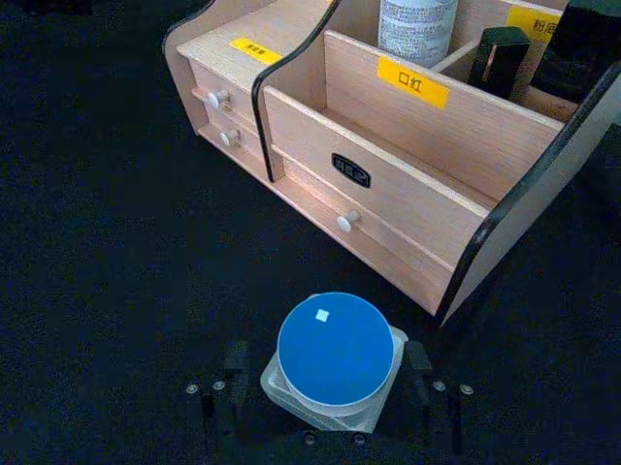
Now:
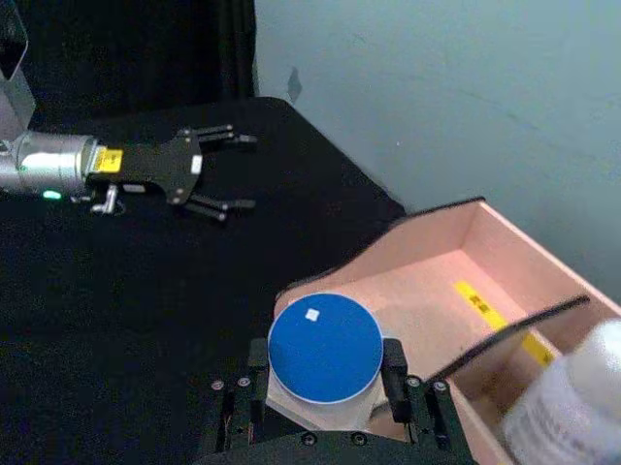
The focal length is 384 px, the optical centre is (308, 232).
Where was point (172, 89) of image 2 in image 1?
out of view
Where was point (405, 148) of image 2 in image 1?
out of view
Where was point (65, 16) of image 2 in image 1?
out of view
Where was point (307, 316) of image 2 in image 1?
moved
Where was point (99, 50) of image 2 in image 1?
out of view
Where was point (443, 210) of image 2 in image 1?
out of view
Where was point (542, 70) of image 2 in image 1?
out of view
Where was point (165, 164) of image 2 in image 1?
out of view
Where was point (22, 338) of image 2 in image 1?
out of view
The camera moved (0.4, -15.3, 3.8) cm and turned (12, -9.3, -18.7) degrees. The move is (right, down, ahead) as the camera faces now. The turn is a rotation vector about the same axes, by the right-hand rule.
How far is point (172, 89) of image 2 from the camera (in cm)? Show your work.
In image 1: out of view, so can't triangulate
Estimated depth: about 87.7 cm
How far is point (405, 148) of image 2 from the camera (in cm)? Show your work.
In image 1: out of view, so can't triangulate
Estimated depth: about 51.3 cm
